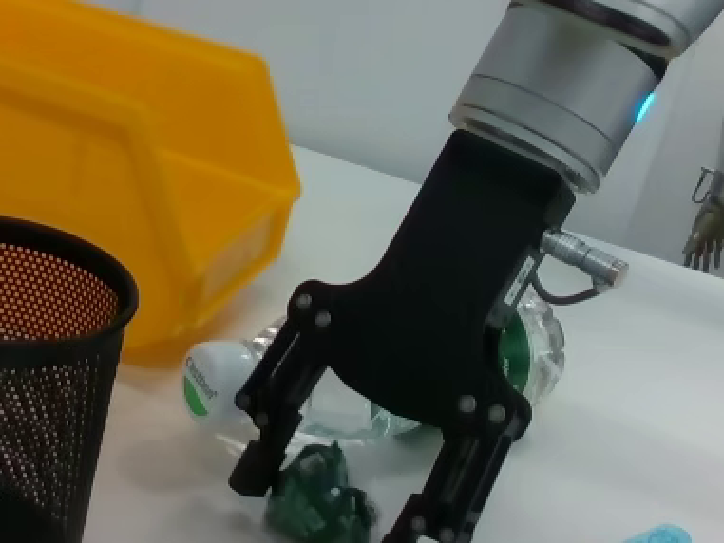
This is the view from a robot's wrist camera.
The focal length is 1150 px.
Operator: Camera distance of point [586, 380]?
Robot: That's 0.605 m.
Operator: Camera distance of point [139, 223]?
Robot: That's 0.460 m.
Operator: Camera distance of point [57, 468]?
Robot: That's 0.315 m.
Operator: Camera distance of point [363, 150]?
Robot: That's 0.903 m.
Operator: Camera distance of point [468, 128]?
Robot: That's 0.371 m.
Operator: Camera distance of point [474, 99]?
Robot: That's 0.366 m.
